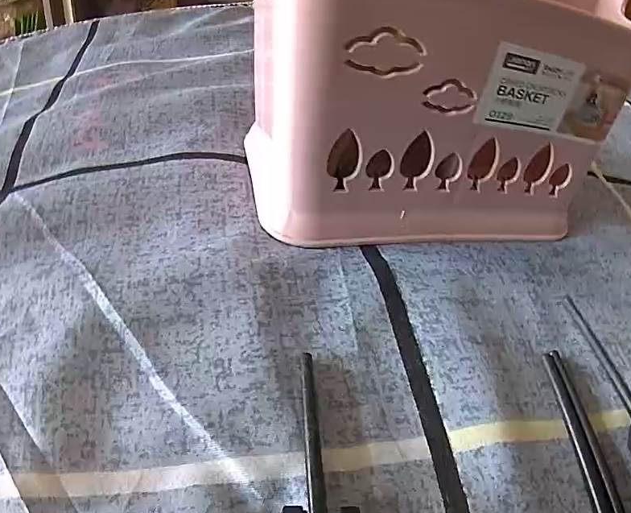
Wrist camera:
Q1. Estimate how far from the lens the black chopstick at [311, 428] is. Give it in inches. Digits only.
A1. 5.2

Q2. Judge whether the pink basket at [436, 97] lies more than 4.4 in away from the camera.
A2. yes

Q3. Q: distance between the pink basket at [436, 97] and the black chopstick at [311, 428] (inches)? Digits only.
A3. 4.6

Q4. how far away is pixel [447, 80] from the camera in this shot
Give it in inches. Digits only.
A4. 6.2

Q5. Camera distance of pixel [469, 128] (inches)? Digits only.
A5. 6.8

